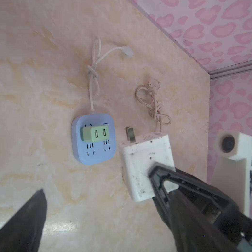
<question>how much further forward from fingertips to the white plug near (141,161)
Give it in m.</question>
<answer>I'd say 0.065 metres.</answer>
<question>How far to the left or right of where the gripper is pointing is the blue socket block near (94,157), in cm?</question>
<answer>2.2 centimetres to the left, approximately.</answer>
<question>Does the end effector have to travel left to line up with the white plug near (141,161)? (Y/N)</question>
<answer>N</answer>
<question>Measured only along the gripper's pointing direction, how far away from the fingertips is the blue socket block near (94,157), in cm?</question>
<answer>Roughly 19.9 centimetres.</answer>
